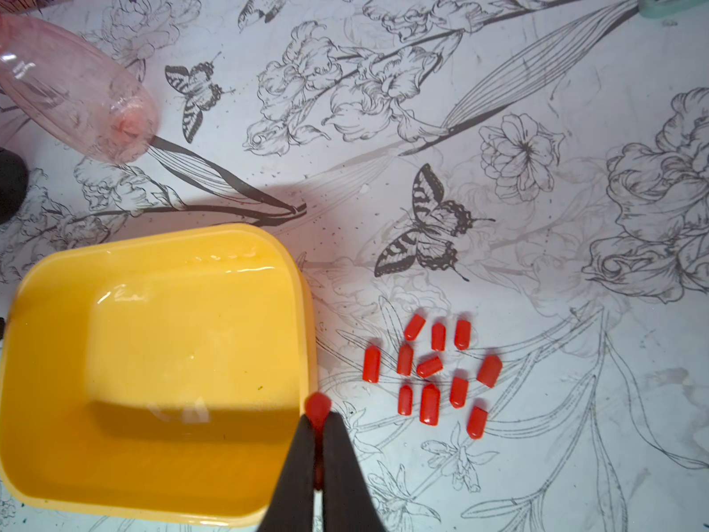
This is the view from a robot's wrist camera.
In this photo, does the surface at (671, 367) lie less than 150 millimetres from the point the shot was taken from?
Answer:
no
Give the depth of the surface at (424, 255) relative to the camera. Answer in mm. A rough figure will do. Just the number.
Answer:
235
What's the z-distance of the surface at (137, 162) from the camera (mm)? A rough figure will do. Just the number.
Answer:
289
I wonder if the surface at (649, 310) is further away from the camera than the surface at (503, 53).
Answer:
no
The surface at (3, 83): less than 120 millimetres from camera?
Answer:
no
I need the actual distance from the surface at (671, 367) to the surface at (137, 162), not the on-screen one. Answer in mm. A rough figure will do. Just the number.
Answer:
457
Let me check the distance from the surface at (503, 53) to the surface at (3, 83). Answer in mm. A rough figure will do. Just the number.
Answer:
388
